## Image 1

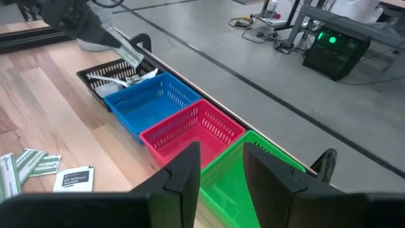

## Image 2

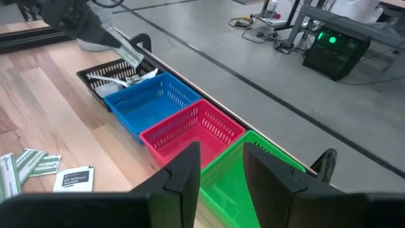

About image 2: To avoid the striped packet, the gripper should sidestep right.
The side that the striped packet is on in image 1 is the left.
